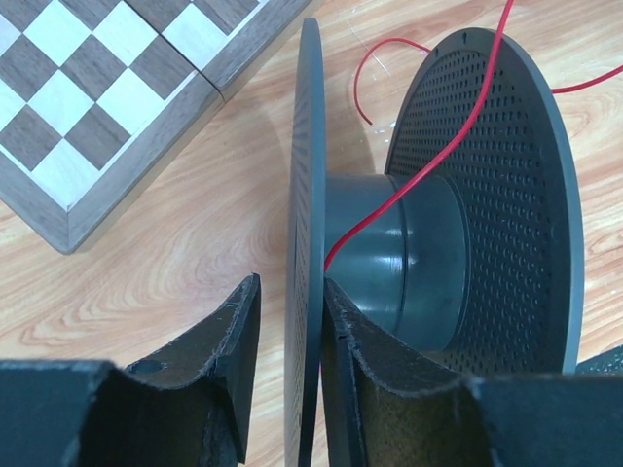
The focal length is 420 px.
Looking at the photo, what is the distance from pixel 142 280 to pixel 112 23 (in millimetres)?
166

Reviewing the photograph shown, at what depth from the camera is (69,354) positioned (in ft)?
0.92

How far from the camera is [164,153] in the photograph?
261 mm

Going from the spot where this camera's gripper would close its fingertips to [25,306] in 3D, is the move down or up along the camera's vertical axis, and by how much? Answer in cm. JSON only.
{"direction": "down", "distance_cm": 3.2}

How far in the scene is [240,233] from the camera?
29.0 centimetres

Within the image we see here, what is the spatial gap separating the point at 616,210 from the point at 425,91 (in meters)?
0.20

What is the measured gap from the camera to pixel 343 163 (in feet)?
0.97

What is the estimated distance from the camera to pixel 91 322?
0.28 meters

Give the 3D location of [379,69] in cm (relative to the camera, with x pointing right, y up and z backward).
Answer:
(4.7, 11.4, -29.5)

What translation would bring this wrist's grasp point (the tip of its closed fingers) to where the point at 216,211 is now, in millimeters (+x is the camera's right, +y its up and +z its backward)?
(-58, 34, -139)

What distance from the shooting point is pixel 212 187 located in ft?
0.94

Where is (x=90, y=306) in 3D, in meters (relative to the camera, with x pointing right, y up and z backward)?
(-0.153, -0.051, -0.282)

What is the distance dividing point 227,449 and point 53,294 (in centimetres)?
26.2

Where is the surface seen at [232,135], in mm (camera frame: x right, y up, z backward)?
(-55, 67, -288)

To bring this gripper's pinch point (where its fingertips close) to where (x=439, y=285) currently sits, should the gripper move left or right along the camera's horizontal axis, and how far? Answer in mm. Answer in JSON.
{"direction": "right", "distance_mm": 61}

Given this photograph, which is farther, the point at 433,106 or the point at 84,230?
the point at 84,230

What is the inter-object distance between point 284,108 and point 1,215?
0.679 feet

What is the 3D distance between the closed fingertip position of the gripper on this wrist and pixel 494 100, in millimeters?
104

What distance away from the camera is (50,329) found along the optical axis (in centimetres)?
28.0

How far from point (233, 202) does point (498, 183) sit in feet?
0.59

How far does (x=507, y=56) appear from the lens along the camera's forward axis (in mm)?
156

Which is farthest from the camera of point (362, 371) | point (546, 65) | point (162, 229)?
point (546, 65)

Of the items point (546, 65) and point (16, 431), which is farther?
point (546, 65)

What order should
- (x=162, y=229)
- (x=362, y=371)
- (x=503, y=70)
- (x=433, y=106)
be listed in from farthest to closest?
(x=162, y=229) → (x=433, y=106) → (x=503, y=70) → (x=362, y=371)

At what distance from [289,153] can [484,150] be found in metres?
0.15

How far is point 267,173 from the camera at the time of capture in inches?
11.43

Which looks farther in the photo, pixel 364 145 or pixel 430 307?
pixel 364 145
